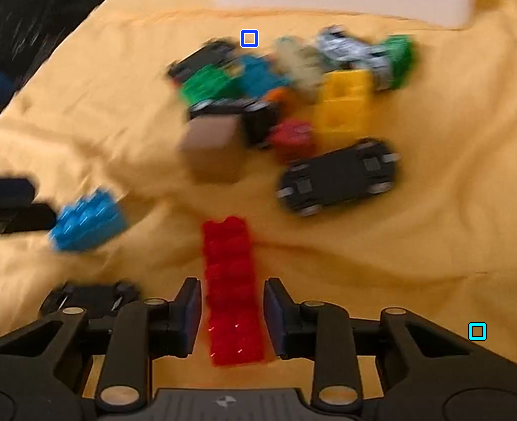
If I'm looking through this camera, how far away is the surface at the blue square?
28.8 centimetres
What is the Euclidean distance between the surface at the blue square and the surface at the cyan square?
27.3 centimetres
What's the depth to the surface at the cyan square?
15.9 centimetres
